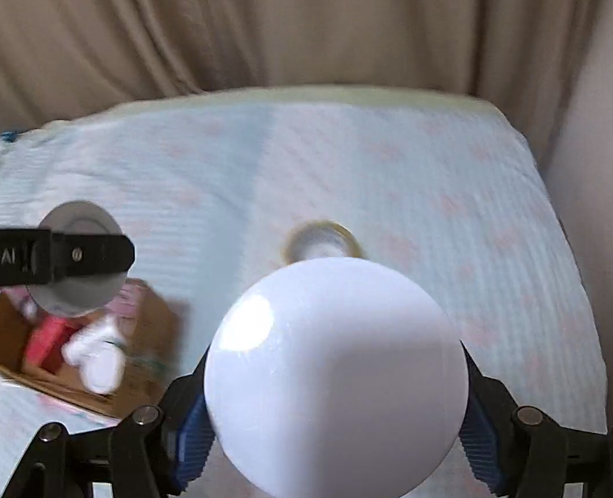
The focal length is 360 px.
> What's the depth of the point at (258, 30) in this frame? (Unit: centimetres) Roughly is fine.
69 centimetres from the camera.
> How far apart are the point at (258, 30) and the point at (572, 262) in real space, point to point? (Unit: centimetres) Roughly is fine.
Roughly 77 centimetres in a straight line.
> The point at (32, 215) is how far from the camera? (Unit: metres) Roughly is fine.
0.62 metres or so.
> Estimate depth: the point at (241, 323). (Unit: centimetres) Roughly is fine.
9 centimetres or so.
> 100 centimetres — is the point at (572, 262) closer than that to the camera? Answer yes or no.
Yes
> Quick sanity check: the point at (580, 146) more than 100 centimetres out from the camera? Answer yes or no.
No
